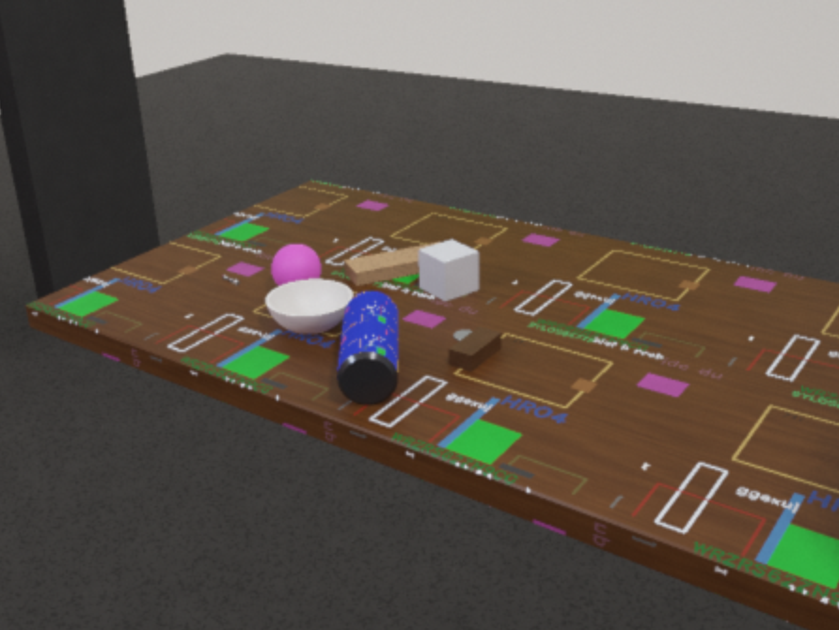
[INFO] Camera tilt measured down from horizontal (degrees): 26
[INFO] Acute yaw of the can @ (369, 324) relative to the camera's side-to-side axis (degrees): 89
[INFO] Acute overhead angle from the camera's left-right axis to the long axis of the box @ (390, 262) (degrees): 24
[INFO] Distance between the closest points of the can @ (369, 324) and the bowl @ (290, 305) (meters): 0.007
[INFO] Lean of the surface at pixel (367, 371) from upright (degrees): 0
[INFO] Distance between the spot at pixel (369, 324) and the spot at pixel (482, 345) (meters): 0.111
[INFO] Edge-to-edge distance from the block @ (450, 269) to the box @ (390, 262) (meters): 0.025
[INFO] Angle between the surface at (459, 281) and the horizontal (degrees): 90
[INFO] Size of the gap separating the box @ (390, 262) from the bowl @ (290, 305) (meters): 0.062
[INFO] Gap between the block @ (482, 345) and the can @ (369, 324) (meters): 0.047
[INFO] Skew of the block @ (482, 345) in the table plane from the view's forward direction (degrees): 35
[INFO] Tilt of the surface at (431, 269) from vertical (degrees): 1
